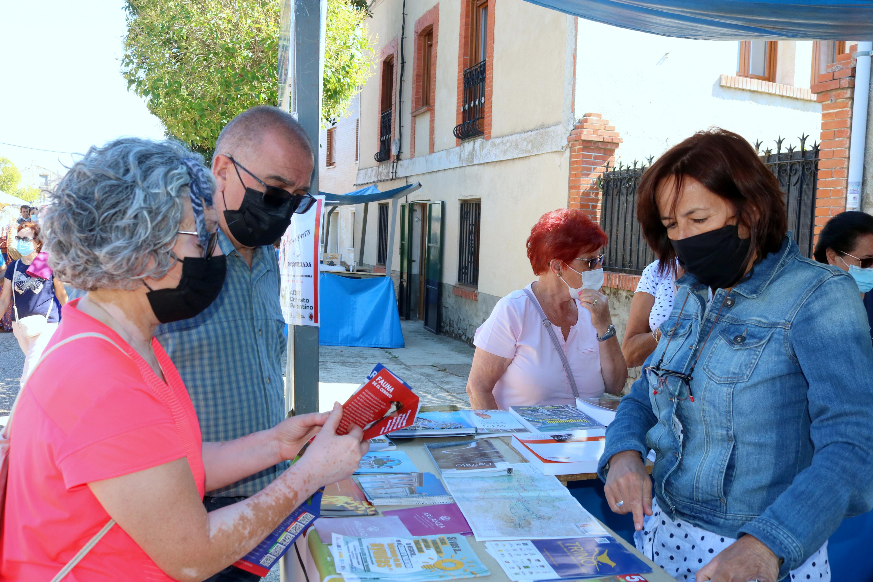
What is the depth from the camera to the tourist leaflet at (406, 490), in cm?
195.9
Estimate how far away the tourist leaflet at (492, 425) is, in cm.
266.4
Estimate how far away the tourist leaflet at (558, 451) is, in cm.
227.1
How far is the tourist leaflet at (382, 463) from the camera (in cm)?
218.0
